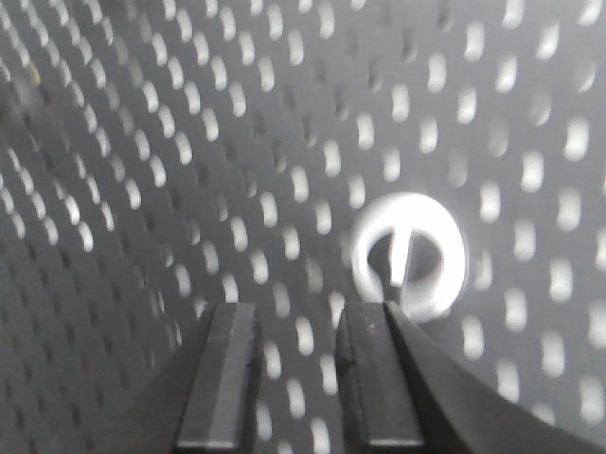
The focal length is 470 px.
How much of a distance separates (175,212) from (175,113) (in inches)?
1.63

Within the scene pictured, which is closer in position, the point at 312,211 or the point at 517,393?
the point at 517,393

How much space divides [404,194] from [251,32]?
0.093 meters

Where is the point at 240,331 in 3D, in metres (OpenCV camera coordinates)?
(-0.012, 0.024, 0.094)

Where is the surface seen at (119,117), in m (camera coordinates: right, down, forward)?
(-0.082, -0.042, 0.210)

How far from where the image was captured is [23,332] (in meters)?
0.231

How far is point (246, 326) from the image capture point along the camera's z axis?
96 mm

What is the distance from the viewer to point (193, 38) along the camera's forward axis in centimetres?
19.8

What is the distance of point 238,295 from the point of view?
0.180m

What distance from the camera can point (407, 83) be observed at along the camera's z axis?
0.542ft

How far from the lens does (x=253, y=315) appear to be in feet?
0.331

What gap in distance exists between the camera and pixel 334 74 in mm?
175

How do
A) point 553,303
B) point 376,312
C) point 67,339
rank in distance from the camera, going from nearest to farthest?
point 376,312 → point 553,303 → point 67,339

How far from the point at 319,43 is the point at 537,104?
0.078m

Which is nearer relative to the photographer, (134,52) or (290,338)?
(290,338)

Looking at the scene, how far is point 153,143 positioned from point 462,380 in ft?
0.542

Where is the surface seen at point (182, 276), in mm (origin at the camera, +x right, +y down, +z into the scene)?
(-48, 26, 188)

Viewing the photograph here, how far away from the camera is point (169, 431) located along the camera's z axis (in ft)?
0.217

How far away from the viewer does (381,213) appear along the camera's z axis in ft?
0.498

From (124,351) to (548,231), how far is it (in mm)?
169

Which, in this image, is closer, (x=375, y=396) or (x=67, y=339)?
(x=375, y=396)

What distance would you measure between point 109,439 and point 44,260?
0.176 meters

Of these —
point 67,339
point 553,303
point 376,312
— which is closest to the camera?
point 376,312
